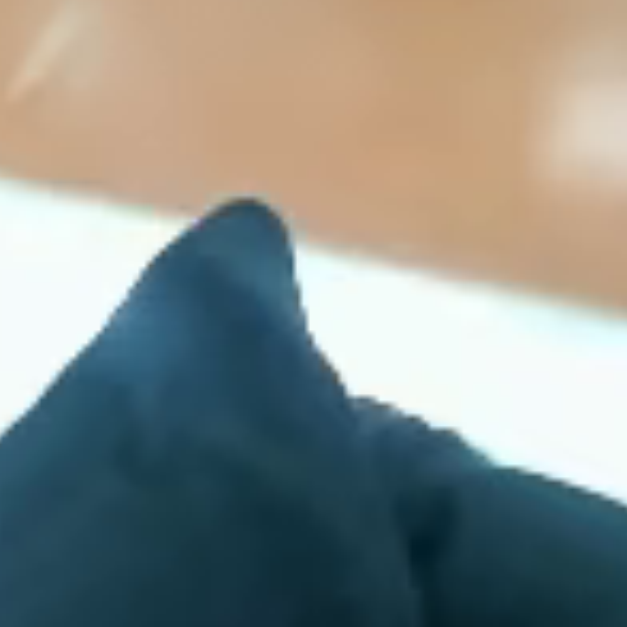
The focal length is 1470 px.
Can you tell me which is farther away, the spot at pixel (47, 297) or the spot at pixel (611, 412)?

spot at pixel (47, 297)

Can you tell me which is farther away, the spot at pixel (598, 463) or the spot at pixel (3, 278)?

spot at pixel (3, 278)

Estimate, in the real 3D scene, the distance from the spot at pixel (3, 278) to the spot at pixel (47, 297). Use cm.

4.3

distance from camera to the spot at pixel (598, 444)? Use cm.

75.0

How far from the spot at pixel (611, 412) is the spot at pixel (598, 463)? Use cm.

3.2

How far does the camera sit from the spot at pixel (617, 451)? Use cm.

74.5

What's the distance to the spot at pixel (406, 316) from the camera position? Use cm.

84.4

